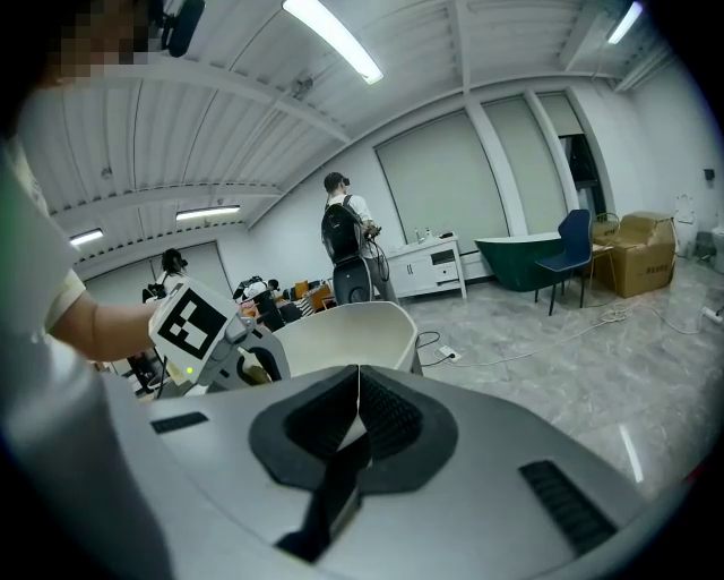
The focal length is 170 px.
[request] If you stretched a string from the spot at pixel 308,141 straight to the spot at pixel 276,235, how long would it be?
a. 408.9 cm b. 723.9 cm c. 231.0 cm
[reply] c. 231.0 cm
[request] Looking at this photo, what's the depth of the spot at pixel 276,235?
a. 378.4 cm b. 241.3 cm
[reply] a. 378.4 cm
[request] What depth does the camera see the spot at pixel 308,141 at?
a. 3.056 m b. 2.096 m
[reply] b. 2.096 m
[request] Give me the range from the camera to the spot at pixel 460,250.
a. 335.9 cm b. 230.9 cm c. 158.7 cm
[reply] b. 230.9 cm
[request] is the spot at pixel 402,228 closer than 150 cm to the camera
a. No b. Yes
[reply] a. No
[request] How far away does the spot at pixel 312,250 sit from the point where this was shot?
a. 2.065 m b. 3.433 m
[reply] b. 3.433 m
